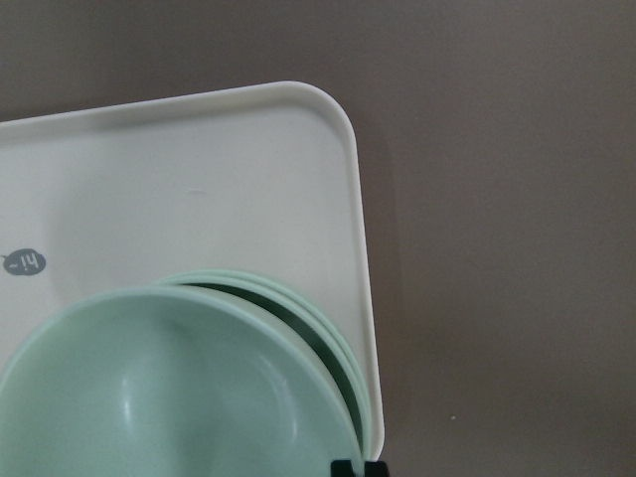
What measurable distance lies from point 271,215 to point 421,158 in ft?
0.277

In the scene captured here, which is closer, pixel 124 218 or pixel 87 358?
pixel 87 358

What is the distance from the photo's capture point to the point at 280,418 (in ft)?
0.677

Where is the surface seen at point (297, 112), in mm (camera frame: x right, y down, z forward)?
(-11, -65, 239)

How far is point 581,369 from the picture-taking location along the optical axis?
24.2cm

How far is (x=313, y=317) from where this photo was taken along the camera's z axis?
0.770 feet

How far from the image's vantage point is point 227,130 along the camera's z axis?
0.804 feet

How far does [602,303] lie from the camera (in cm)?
23.6

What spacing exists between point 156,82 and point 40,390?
160mm

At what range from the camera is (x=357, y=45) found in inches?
9.13

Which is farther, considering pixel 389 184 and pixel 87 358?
pixel 389 184

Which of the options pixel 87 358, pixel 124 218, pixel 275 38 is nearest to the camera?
pixel 87 358

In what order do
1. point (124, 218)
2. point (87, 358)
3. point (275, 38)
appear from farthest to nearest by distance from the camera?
point (124, 218) > point (275, 38) > point (87, 358)

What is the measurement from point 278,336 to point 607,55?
7.99 inches

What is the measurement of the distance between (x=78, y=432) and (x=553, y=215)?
24.5cm

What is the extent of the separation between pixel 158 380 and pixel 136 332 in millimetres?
25

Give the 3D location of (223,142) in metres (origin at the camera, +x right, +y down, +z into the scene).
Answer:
(-0.052, -0.051, 0.246)

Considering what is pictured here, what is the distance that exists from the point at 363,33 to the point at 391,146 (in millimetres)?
58

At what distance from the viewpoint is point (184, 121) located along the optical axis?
0.247 metres

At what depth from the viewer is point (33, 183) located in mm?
264

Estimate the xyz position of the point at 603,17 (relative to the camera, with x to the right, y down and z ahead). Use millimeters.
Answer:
(134, -104, 216)

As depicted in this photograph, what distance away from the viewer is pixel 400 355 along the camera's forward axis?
253 mm

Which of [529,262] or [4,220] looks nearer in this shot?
[529,262]
